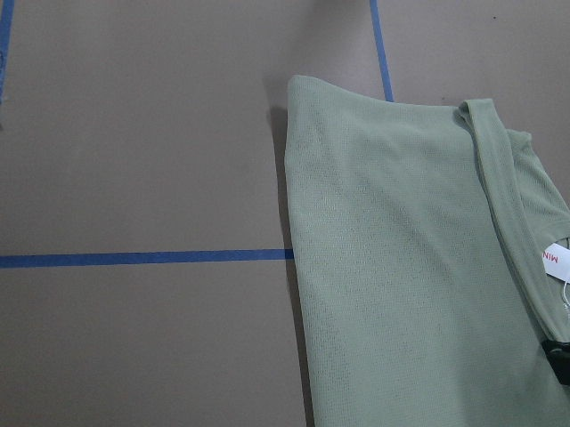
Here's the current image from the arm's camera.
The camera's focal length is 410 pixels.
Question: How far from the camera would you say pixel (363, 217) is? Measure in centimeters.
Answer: 42.1 centimeters

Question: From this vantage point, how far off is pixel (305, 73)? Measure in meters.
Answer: 0.463 meters

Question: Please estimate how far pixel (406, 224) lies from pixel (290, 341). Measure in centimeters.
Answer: 17.1 centimeters

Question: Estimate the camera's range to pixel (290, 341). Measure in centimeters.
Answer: 37.0 centimeters

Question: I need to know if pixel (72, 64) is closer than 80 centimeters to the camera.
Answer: Yes

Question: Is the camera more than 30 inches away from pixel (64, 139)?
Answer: No

